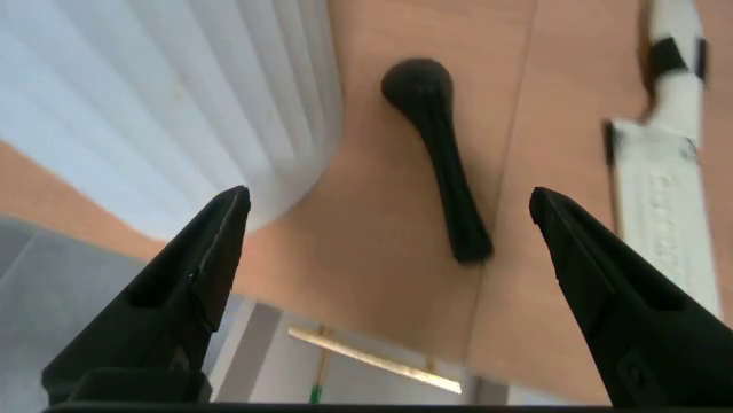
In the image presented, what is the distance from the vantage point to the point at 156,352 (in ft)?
0.221

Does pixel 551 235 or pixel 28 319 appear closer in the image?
pixel 551 235

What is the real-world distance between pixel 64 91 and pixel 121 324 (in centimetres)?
8.6

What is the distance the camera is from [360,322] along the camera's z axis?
0.221 meters

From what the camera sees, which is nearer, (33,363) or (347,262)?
(347,262)

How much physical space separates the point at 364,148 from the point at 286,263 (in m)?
0.095

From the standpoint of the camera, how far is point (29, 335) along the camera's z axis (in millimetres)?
1009

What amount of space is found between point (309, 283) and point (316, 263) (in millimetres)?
13

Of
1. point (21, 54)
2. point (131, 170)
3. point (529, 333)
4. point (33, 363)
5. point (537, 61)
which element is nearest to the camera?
point (21, 54)

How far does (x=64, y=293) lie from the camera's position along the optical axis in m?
1.048

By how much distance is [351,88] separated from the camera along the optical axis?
0.278 m

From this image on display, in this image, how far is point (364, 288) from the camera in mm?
228

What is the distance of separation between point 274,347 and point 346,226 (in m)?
0.421

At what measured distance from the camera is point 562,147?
271mm

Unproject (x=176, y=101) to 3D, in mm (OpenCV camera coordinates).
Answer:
(-66, -37, 132)

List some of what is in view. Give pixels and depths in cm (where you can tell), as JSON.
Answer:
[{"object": "white knife", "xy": [670, 171]}, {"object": "black-handled utensil", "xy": [442, 166], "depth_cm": 23.4}]

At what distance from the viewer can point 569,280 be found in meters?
0.102

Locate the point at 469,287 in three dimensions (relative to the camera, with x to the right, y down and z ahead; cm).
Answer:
(6.4, 5.0, 22.7)
